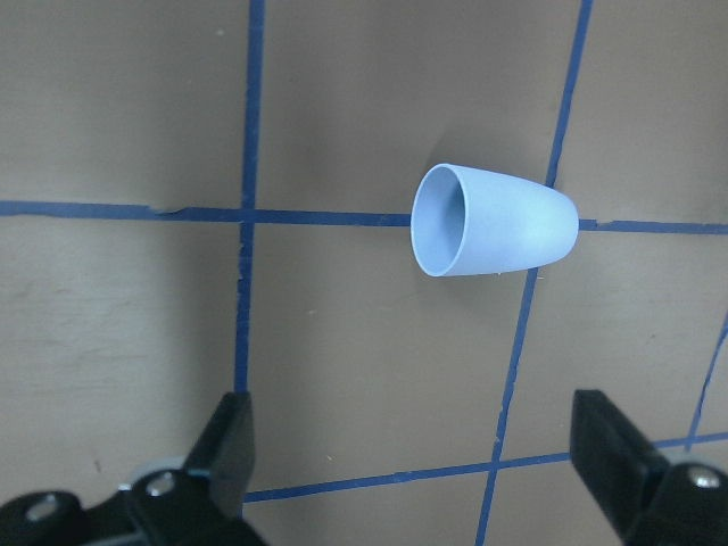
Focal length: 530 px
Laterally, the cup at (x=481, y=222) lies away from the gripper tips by 0.054 m to the right.
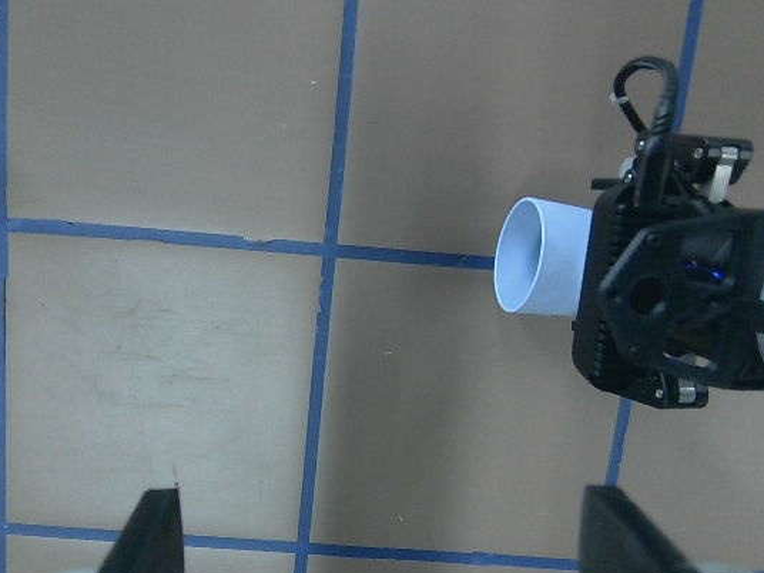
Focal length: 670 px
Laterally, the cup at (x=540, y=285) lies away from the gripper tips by 0.115 m to the right.
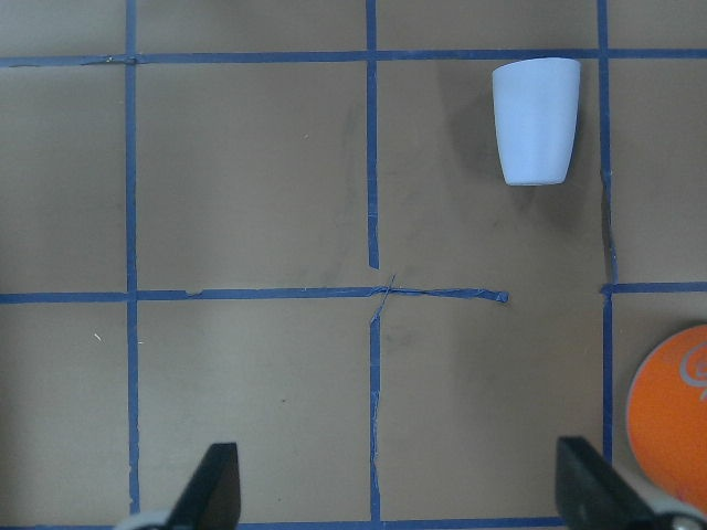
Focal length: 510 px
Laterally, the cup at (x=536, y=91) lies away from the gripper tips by 0.143 m to the right.
